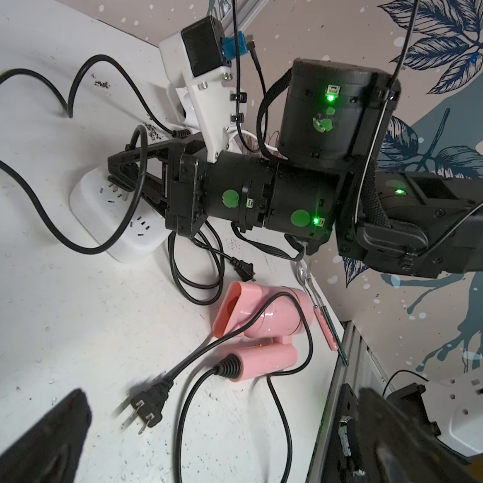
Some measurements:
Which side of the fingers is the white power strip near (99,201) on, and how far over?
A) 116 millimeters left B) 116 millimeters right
A)
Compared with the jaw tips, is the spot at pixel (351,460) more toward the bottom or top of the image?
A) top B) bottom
B)
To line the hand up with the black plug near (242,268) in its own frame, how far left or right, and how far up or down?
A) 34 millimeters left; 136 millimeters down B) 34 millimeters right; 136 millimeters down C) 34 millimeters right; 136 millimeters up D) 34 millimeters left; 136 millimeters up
B)
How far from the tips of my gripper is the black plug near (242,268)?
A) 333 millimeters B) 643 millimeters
A)
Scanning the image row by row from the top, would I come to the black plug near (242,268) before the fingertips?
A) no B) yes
B)
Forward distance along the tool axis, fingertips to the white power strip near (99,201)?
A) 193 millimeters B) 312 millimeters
A)
